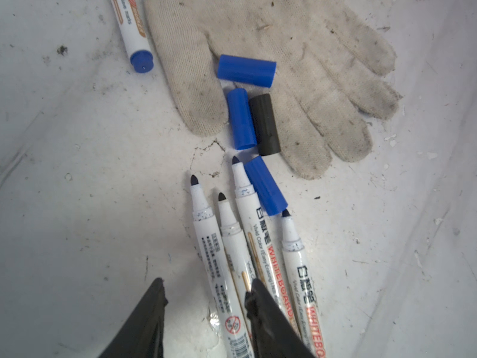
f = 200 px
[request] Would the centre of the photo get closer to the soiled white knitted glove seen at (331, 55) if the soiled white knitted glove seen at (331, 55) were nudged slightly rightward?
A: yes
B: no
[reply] B
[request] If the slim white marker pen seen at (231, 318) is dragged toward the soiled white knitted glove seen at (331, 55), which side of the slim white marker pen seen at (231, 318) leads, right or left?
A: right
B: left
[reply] A
